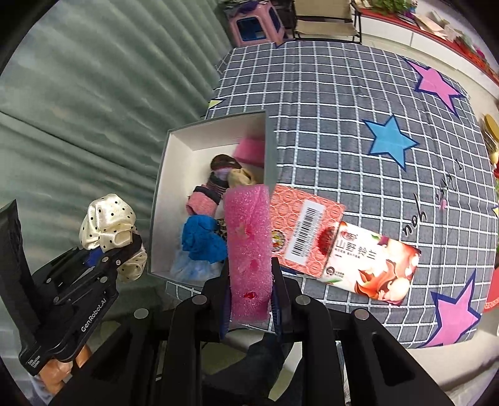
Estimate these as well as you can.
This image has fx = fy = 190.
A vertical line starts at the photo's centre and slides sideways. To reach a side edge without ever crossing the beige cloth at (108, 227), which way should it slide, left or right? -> right
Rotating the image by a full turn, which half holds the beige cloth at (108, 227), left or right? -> left
